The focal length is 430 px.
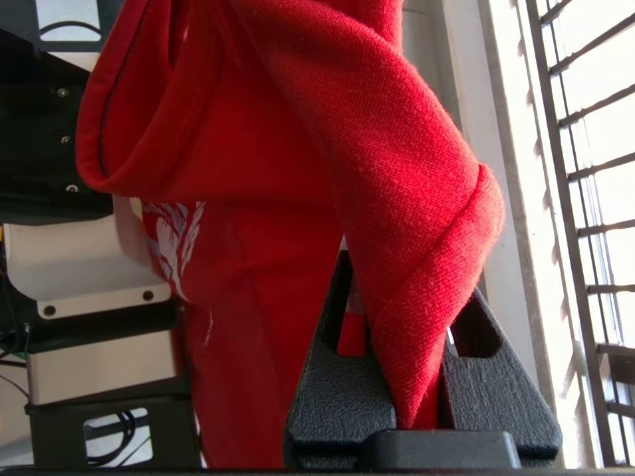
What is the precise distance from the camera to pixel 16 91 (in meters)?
0.267

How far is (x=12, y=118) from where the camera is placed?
267 millimetres

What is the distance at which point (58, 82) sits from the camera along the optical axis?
0.271 metres

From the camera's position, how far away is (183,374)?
476 mm

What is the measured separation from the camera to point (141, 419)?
485 mm

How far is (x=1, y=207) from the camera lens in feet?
0.783

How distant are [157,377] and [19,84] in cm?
31.7

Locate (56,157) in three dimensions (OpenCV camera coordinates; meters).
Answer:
(-0.151, -0.047, 0.264)

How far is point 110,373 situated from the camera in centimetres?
46.9

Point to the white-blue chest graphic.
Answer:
[169,245]

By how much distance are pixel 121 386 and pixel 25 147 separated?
0.293m

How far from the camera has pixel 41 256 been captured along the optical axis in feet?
0.952

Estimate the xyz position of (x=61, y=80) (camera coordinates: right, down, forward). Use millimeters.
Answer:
(-151, -94, 269)
